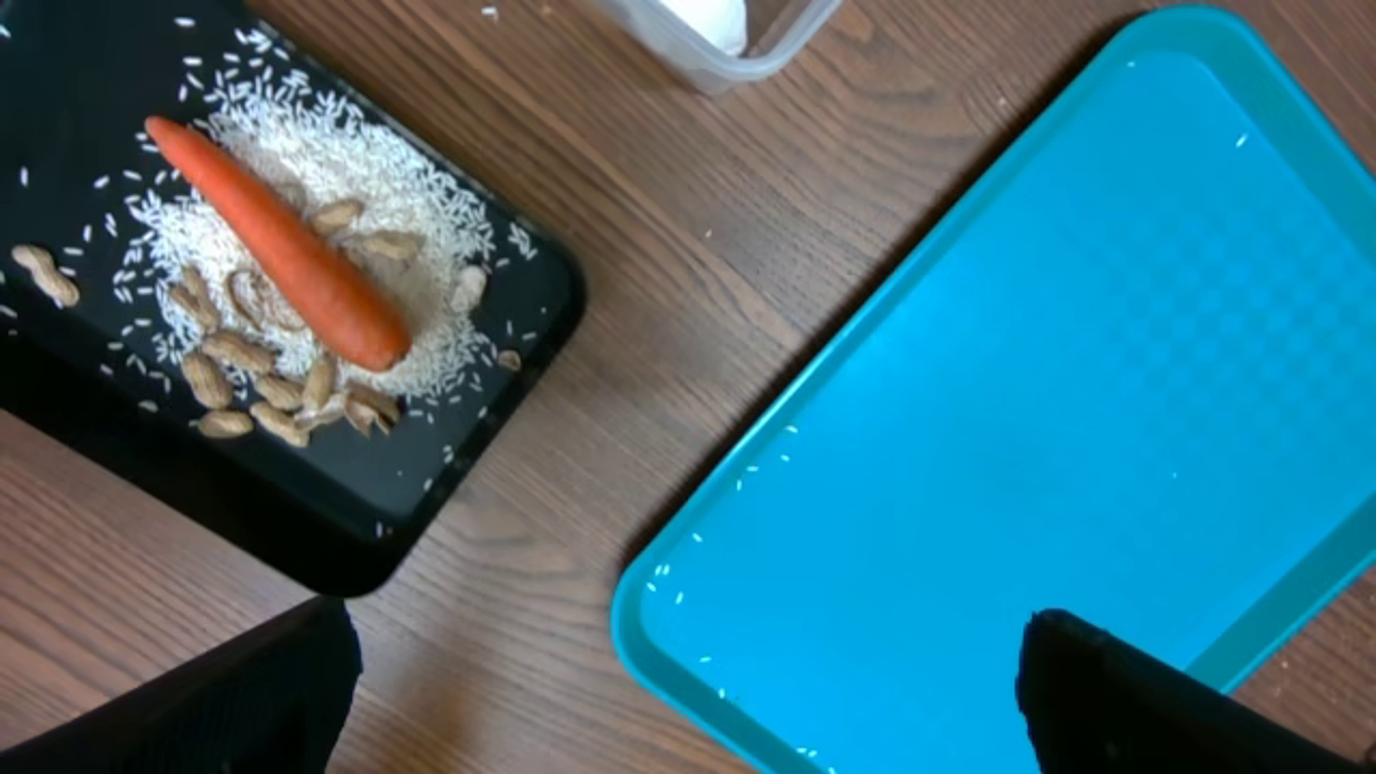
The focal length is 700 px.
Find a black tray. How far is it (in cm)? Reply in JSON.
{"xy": [327, 508], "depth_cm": 32.9}
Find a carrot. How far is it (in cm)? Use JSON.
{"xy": [336, 302], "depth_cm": 27.7}
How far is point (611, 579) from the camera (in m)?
0.35
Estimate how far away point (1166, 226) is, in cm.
33.4
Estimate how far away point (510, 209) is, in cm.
30.4
